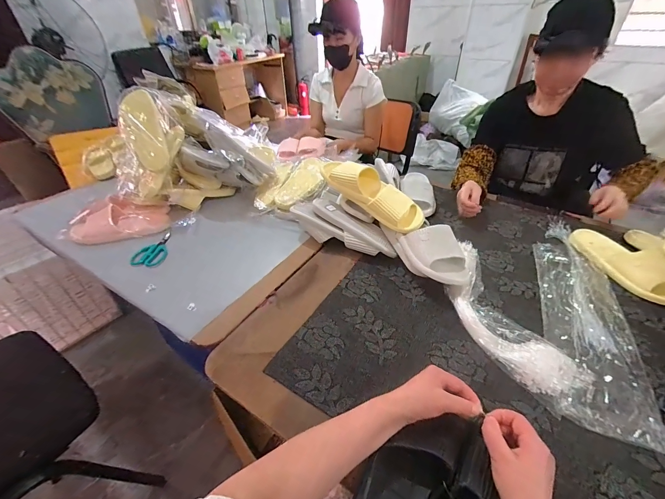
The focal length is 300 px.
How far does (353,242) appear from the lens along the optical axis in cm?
77.9

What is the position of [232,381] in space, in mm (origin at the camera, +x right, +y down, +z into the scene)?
(-178, 234, 539)

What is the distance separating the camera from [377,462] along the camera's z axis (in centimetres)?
41.9

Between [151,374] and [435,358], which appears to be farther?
[151,374]

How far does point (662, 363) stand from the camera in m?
0.568

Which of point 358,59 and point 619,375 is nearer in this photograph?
point 619,375

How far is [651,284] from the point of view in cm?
67.3

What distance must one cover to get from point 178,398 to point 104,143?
3.372 ft

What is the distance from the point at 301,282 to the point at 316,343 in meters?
0.176

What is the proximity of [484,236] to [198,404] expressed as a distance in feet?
4.047

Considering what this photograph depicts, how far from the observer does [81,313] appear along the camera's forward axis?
55.10 inches

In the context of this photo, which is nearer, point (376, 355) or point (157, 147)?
point (376, 355)

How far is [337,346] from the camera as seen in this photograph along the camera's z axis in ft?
1.929

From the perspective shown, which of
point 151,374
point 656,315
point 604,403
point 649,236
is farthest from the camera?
point 151,374

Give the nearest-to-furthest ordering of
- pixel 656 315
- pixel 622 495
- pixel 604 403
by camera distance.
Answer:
pixel 622 495, pixel 604 403, pixel 656 315

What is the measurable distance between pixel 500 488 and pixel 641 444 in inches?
10.96

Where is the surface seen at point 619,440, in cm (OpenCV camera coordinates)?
(43.2, 28.8, 45.6)

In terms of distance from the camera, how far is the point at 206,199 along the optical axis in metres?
0.982

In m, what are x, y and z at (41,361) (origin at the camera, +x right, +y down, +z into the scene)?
(-0.965, 0.371, 1.002)

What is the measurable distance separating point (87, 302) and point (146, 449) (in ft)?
2.402

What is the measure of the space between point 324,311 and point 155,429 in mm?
975

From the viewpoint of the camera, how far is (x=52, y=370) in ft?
3.391

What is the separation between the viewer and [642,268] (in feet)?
2.291
